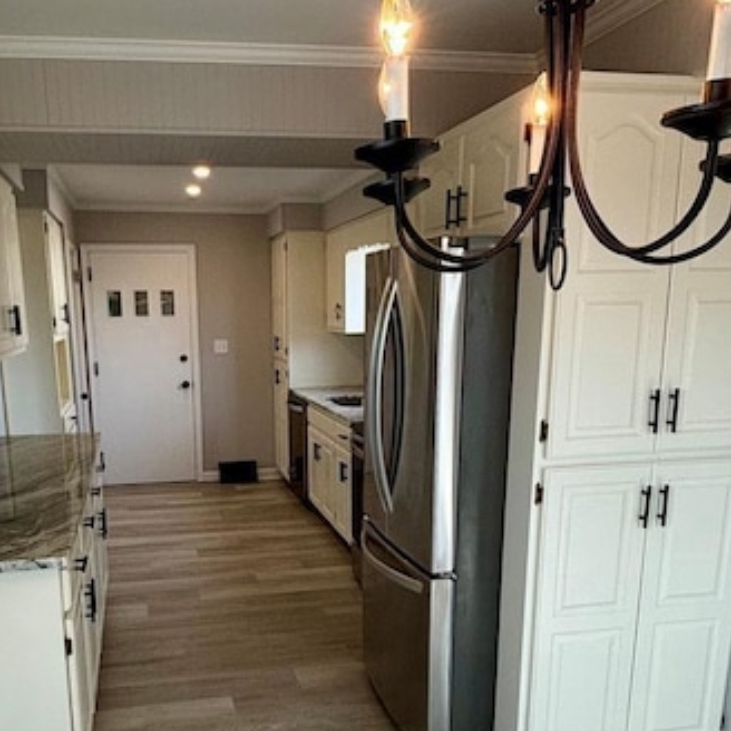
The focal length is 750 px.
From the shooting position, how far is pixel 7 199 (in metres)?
3.40

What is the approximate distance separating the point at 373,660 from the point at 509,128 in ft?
6.45

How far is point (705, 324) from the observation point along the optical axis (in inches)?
94.1

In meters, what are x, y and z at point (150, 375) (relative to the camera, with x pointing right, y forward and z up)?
(-1.90, 6.50, -0.10)

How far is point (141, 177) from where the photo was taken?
16.6ft

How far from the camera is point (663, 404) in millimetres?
2367

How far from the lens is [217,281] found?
21.8 feet

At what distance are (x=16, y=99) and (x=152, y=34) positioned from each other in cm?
51

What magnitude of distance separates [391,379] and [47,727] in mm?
1543

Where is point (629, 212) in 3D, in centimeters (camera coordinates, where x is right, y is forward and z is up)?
(71, 227, 40)

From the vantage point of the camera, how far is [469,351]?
2.40 metres

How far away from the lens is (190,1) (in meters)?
2.33

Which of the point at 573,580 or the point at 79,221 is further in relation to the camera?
the point at 79,221

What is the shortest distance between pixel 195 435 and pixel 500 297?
4713mm

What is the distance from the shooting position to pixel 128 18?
2.44m

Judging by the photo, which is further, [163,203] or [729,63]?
[163,203]

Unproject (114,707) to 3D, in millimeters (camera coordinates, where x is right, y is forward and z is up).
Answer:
(-987, 2725, -1346)

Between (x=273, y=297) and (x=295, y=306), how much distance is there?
75 centimetres

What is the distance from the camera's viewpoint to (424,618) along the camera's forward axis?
2488mm

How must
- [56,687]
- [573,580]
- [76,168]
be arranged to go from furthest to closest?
[76,168]
[573,580]
[56,687]

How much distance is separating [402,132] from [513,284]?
1369mm

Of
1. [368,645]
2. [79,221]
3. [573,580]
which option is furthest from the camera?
[79,221]
